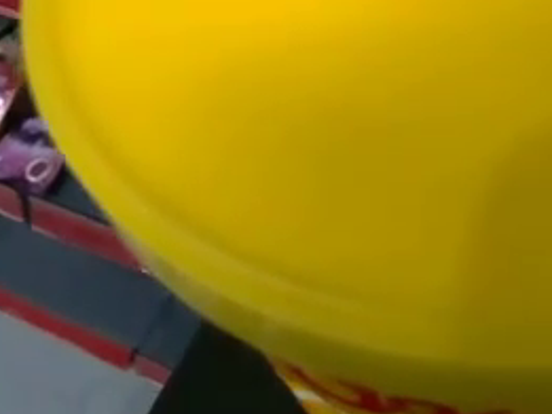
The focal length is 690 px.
Q: Work out how far the surface at <20, 197> is from the surface at <7, 339>.
A: 1.8 ft.
Q: camera to the surface at <41, 391> distance pls
A: 4.4 ft.
Q: What's the distance from my viewpoint to the surface at <60, 334>?
A: 4.5 ft.
Q: Camera-to-surface at <51, 165> range?
A: 3.1 ft.
Q: Give me the depth of the surface at <7, 339>.
A: 4.7 ft.
Q: Is the separation between the surface at <20, 197> and the camera under 2.4 ft?
A: No.
Q: distance from the surface at <41, 391> to the surface at <60, 334>?
A: 0.3 ft.
